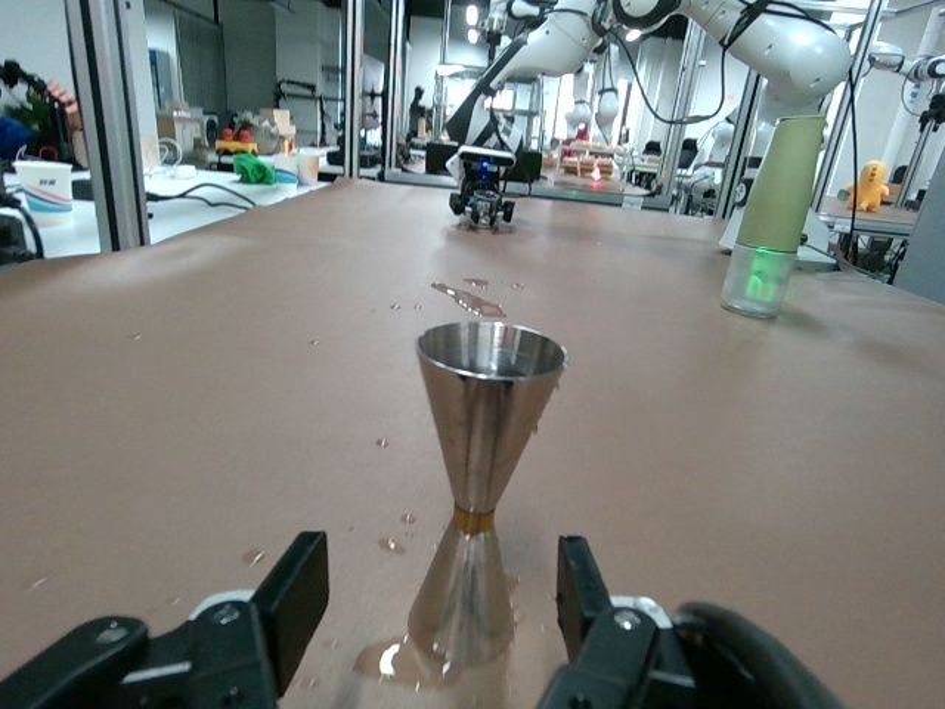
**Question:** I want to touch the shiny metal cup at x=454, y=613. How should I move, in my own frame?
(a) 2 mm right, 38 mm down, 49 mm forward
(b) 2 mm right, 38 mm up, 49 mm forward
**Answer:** (a) 2 mm right, 38 mm down, 49 mm forward

